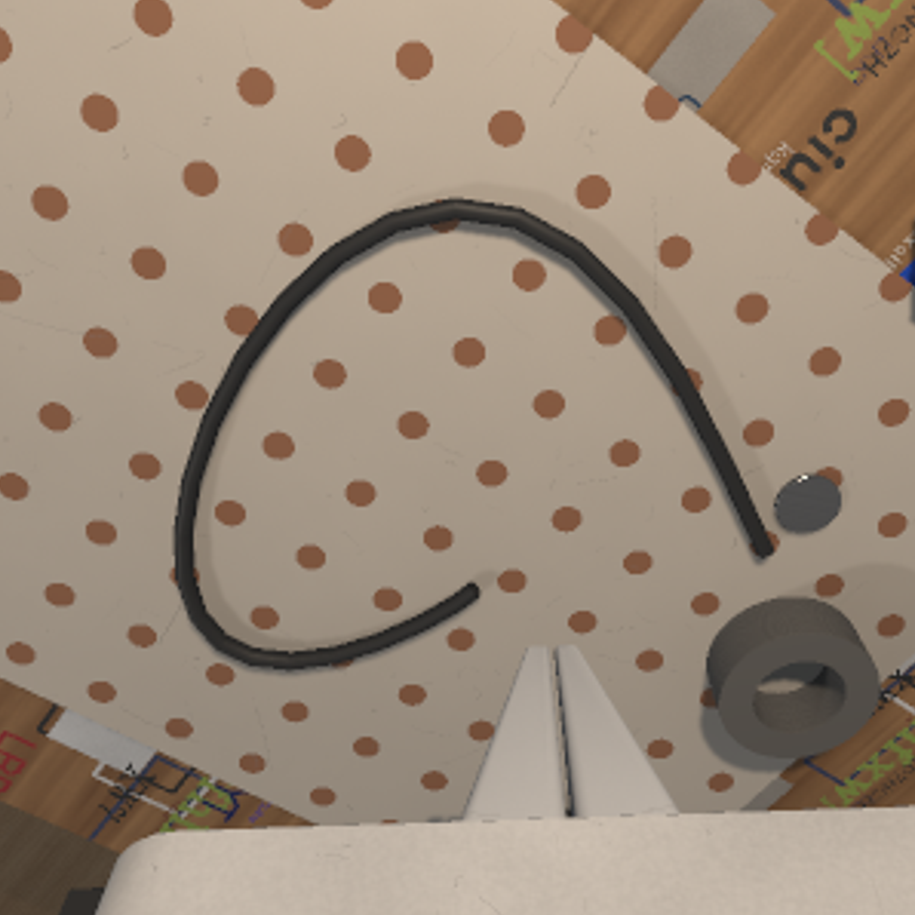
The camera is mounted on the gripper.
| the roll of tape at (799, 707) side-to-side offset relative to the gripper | Right: 3.9 inches |
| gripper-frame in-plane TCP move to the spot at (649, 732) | Right: 1.9 inches; down: 6.0 inches |
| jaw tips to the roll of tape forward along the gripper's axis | 4.7 inches |
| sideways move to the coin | Right: 3.7 inches |
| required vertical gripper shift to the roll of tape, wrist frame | Down: 5.2 inches |
